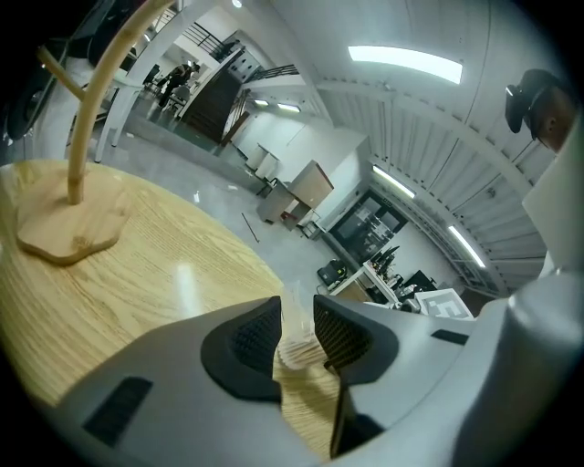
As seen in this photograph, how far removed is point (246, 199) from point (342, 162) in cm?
226.9

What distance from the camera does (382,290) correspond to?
1.30 m

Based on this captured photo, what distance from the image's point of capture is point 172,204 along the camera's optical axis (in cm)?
20.0

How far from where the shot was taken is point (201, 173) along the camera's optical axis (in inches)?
78.80

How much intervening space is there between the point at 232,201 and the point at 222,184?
48.8cm

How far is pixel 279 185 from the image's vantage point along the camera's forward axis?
2.31m

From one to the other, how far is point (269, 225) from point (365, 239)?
3.45 metres

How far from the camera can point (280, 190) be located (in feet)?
7.49

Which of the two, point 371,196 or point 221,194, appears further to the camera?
point 371,196

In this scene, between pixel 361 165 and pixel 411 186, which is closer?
pixel 411 186

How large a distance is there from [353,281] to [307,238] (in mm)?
2033

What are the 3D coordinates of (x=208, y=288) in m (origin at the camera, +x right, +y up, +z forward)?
(-0.112, -0.077, 0.159)

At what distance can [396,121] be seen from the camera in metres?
1.66

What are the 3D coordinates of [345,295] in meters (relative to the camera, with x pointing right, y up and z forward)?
(0.657, -0.812, 1.588)

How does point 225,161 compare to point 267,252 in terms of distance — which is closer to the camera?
point 267,252

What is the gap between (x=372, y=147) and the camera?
9.464 feet

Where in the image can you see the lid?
(294,301)

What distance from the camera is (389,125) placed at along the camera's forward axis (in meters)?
1.86
